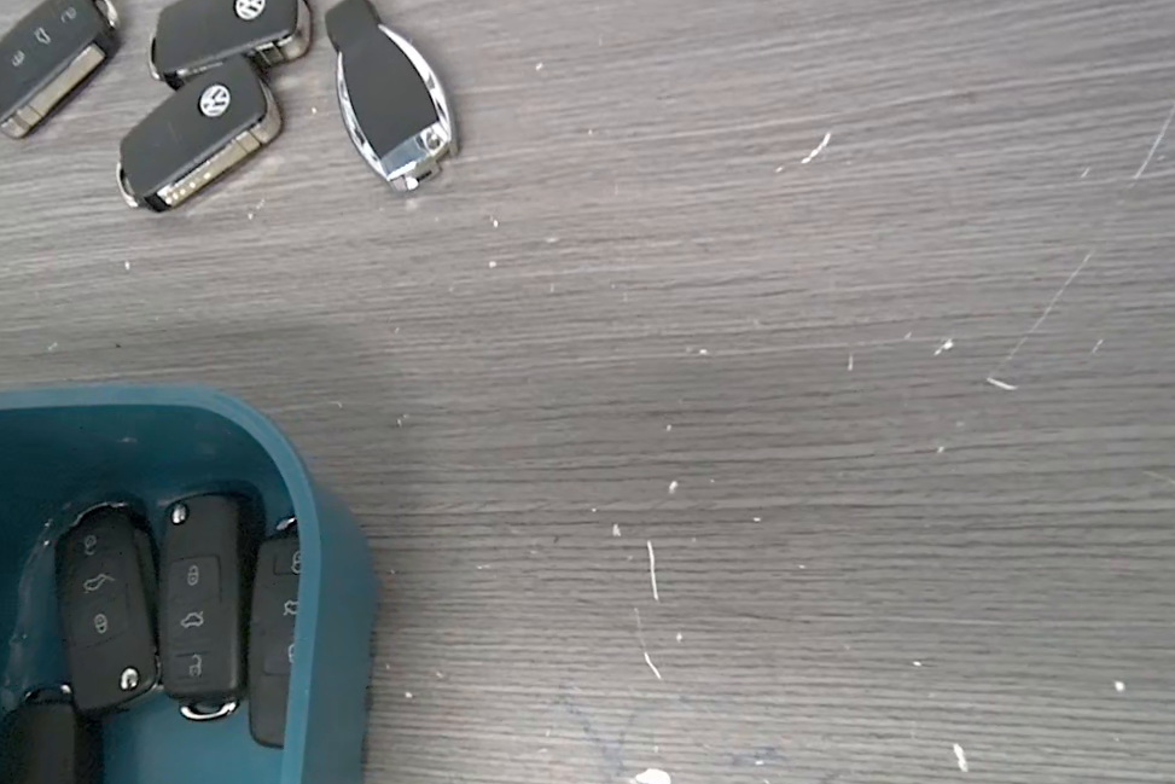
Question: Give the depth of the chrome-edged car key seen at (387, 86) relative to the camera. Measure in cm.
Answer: approximately 29.1 cm

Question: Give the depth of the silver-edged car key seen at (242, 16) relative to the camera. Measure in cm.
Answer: approximately 31.4 cm

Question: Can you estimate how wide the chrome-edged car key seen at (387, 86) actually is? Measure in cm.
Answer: approximately 3.5 cm

